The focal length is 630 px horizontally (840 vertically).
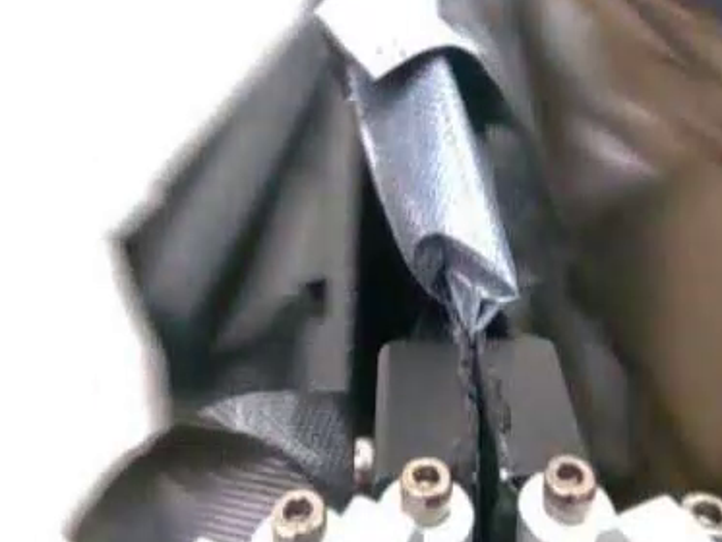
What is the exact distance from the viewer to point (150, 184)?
0.249 m

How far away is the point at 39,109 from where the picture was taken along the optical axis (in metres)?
0.226

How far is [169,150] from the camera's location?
25.2cm

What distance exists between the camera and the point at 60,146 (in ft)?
0.756

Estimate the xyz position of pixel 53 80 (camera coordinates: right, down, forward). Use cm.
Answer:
(-10.6, -4.9, 22.8)

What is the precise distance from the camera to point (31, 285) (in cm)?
22.8

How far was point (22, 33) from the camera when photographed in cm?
22.2

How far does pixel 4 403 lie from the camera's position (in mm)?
225

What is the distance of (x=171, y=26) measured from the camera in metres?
0.249

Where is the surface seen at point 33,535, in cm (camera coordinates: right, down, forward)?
(-11.9, 7.3, 23.2)

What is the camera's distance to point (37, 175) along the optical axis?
22.7 centimetres

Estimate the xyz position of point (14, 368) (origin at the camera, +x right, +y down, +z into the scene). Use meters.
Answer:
(-0.121, 0.026, 0.226)
